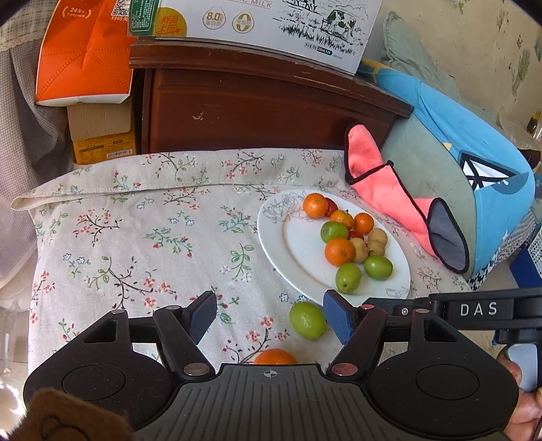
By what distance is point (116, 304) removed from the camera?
0.590 ft

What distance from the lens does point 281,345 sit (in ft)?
0.65

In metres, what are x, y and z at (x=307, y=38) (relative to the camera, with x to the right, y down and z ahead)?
(0.055, -0.299, 0.298)

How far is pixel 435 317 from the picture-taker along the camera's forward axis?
0.262 ft

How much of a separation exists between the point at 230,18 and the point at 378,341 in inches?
14.72

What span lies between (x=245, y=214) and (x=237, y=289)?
0.341 ft

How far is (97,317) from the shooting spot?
16.5 cm

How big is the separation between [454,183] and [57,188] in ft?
1.97

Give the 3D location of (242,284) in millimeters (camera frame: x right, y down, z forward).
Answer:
(-27, 46, 231)

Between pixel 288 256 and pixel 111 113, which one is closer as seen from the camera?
pixel 288 256

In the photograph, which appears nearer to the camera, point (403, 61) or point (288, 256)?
point (288, 256)

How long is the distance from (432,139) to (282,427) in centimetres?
50.4

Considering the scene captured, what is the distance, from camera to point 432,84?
61.8cm

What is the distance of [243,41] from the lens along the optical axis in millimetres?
272

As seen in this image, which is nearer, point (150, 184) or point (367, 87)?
point (150, 184)

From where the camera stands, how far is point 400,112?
399 mm

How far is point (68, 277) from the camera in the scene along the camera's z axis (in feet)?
0.58
